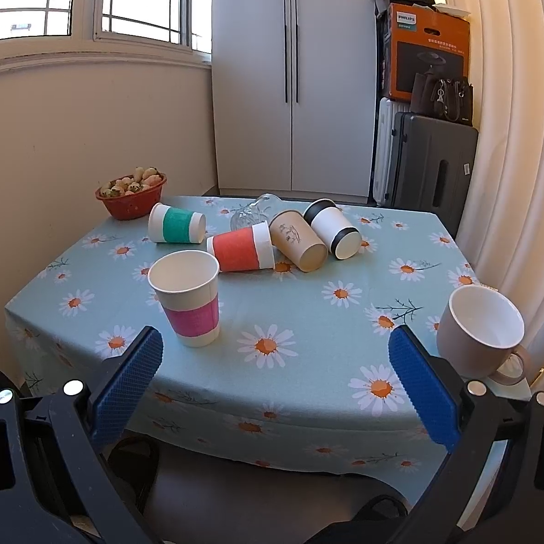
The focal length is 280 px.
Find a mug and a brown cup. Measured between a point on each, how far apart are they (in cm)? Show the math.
Mug: at (482, 327), depth ≈ 26.0 cm
Brown cup: at (291, 234), depth ≈ 41.5 cm
Gap in the image plane ≈ 25.3 cm
Depth gap = 41.5 - 26.0 = 15.5 cm
Straight-line distance = √(gap in the image plane² + depth gap²) = √(25.3² + 15.5²) = 29.7 cm
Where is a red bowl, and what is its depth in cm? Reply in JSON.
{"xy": [138, 204], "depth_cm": 57.7}
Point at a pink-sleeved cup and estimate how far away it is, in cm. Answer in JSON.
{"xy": [184, 279], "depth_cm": 28.9}
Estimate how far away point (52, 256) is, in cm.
68.0
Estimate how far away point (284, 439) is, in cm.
27.2
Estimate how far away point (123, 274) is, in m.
0.418
